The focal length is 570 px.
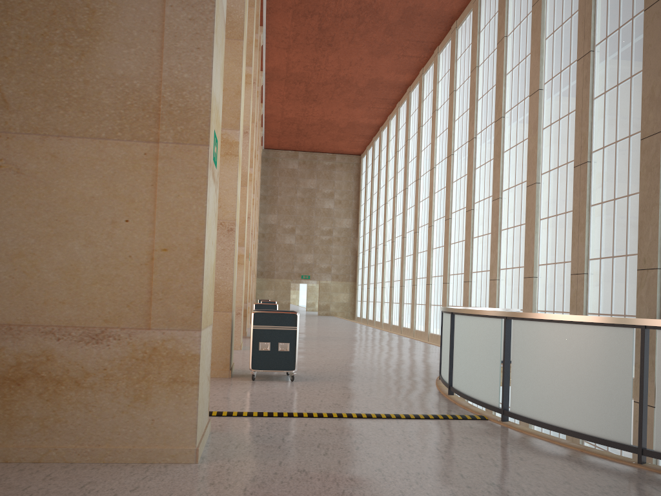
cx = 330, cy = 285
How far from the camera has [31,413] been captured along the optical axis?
611 centimetres

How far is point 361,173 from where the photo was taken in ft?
199

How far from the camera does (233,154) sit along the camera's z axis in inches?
510

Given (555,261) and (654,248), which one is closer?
(654,248)

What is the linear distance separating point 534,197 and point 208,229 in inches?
683

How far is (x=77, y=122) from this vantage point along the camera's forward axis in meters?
6.25

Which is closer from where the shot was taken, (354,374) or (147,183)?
(147,183)

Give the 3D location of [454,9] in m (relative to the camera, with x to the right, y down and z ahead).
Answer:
(6.51, -14.54, 30.10)

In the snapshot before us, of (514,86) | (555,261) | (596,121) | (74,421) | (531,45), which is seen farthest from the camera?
(514,86)

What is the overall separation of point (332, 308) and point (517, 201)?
3890 cm

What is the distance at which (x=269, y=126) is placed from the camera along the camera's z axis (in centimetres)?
5211

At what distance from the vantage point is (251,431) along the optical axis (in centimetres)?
784

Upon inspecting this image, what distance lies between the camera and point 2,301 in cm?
612

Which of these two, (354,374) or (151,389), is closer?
(151,389)

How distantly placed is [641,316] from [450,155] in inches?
712

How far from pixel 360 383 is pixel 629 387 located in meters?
6.45

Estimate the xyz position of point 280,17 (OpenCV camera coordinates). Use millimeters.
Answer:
(-2779, -14866, 31737)

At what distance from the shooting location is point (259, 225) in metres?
60.1

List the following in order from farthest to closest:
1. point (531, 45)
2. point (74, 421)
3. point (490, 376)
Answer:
point (531, 45) > point (490, 376) > point (74, 421)

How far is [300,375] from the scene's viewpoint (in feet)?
44.8

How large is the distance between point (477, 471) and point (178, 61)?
5665 mm

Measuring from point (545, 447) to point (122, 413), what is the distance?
5.36m

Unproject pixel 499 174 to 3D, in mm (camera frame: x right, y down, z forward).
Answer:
(7278, -4756, 24536)
